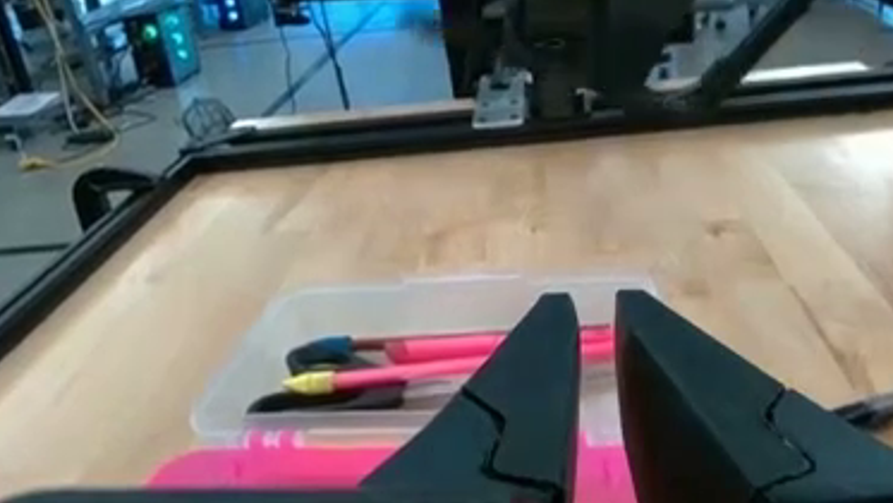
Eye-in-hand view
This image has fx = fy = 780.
Tell me whether the pen at (879,410) is left or right of the end effector.
[A] right
[B] left
A
How much up or down, in end-effector terms, separates the jaws' aim from the pen at (879,410)?
[A] 161 mm up
[B] 161 mm down
B
By how much should the gripper move forward to bring its tips level with the pen at (879,410)?
[A] 196 mm
[B] 54 mm
[C] 103 mm
A
